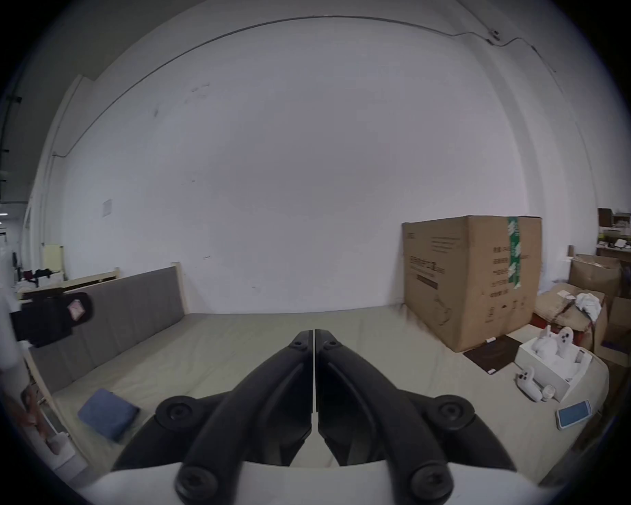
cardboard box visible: Yes
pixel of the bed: (232,349)
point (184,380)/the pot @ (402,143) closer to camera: No pot visible
